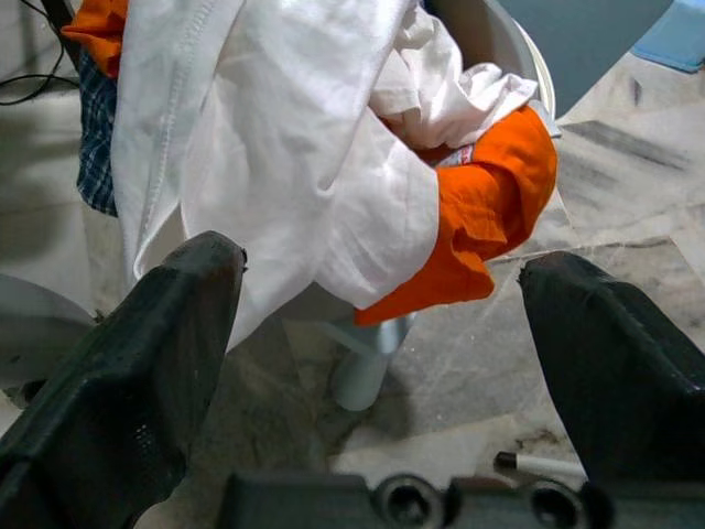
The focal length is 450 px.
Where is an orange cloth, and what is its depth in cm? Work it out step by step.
Position in the image: (492, 197)
Opposite edges: (423, 307), (534, 112)
Size in the image = √((534 − 423)² + (307 − 112)²) = 224 px
Actual size ≈ 15.3 cm
Depth = focal length × actual size ÷ size in the image = 450 × 15.3 ÷ 224 = 30.7 cm
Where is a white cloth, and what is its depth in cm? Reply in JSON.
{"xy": [248, 137], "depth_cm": 24.1}
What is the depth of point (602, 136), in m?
1.183
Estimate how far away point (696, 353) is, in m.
0.063
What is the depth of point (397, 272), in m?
0.258
